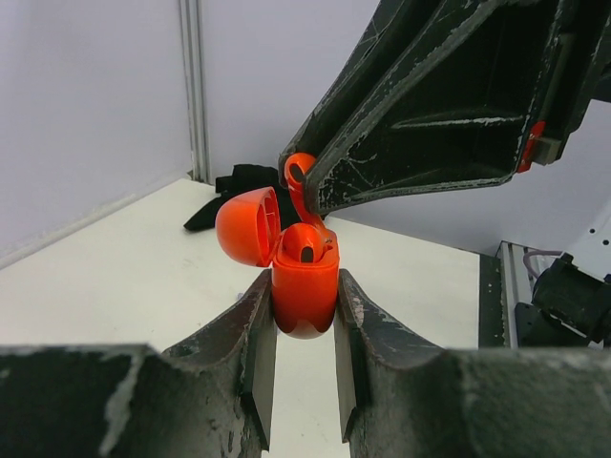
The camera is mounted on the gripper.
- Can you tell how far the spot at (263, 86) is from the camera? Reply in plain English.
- 31.8 inches from the camera.
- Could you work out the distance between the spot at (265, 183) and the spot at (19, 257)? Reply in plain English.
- That's roughly 16.8 inches.
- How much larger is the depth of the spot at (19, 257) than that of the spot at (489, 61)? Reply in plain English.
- It's 18.4 inches farther away.
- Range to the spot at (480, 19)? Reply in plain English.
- Approximately 4.0 inches.
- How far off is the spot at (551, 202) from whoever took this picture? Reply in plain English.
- Looks like 27.7 inches.
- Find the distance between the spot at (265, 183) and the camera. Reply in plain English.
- I'd estimate 28.9 inches.
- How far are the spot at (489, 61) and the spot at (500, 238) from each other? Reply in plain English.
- Approximately 28.8 inches.
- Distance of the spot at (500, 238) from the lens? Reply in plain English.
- 30.2 inches, roughly.
